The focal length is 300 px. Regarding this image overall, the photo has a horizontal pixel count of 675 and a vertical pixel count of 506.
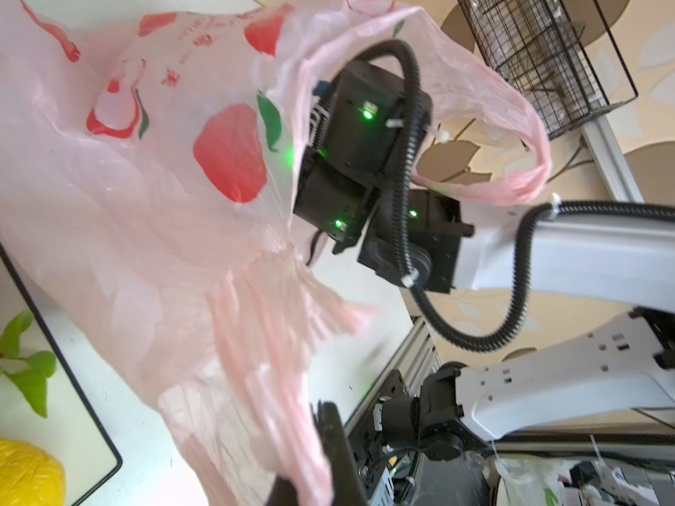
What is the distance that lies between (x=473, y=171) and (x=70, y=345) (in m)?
0.673

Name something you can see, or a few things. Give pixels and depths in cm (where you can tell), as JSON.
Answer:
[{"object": "plate", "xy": [82, 446], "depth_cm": 18.7}, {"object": "pink plastic bag", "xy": [110, 201]}]

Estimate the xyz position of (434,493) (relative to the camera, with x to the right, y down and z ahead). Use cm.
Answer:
(16.0, 37.9, 52.7)

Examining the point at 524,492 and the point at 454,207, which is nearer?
the point at 454,207

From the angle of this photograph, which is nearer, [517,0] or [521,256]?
[521,256]

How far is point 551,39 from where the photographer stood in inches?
19.48

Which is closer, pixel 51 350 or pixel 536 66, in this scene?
pixel 51 350

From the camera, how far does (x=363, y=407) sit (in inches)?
17.87

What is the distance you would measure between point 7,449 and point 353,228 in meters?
0.229

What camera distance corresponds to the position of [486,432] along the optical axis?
358 millimetres

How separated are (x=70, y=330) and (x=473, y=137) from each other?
2.237 feet

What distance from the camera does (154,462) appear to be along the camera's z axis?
0.231 meters

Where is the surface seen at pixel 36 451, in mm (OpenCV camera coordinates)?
(-157, 97, 150)

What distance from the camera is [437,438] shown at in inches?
15.03

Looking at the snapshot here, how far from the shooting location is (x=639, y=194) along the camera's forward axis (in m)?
0.513

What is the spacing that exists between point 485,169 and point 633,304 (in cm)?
45.2

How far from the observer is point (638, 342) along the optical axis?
270 millimetres

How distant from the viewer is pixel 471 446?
0.379m
